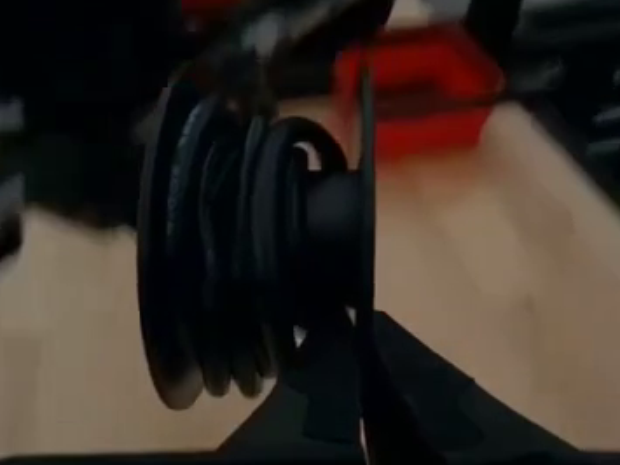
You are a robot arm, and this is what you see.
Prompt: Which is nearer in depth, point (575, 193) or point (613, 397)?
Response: Point (613, 397)

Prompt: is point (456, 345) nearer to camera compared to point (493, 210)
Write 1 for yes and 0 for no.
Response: 1

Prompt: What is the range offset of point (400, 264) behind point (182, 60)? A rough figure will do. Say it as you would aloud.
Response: Nineteen centimetres

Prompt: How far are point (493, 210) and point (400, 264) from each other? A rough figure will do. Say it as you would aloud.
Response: Eight centimetres

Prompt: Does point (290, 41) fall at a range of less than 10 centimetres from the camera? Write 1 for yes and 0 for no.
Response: 0

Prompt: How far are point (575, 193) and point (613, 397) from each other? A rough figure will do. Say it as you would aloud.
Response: Sixteen centimetres

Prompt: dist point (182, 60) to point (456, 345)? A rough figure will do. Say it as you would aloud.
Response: Twenty-two centimetres

